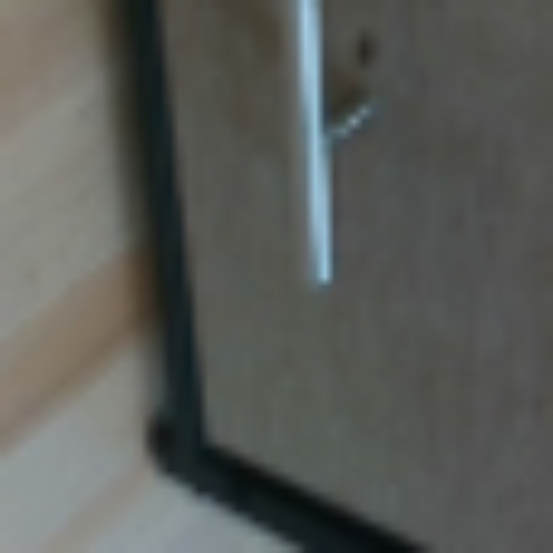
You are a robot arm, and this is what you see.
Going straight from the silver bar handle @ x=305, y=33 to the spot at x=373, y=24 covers 0.023 m.
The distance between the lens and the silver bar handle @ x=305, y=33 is 0.404 m.
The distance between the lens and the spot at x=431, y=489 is 0.439 m.
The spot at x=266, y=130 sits 0.449 m from the camera.
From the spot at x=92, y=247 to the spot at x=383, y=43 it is 0.156 m.
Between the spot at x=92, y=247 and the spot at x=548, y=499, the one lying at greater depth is the spot at x=92, y=247.
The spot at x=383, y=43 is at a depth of 0.404 m.
